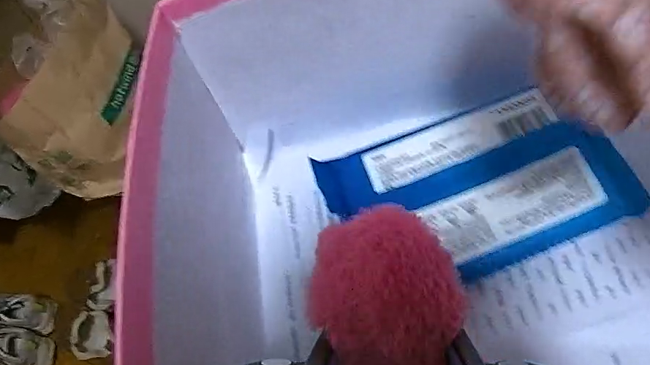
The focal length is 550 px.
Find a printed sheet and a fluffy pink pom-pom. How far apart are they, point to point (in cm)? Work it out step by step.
Printed sheet: pixel (637, 303), depth ≈ 21.5 cm
Fluffy pink pom-pom: pixel (385, 303), depth ≈ 13.7 cm
Offset in the image plane ≈ 10.9 cm
Depth offset = 21.5 − 13.7 = 7.8 cm
Straight-line distance = √(offset in the image plane² + depth offset²) = √(10.9² + 7.8²) = 13.4 cm
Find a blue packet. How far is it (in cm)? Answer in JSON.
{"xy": [484, 193], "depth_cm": 23.9}
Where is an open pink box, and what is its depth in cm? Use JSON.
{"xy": [140, 171], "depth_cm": 15.9}
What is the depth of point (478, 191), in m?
0.240
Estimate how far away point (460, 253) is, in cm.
23.0
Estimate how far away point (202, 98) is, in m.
0.232
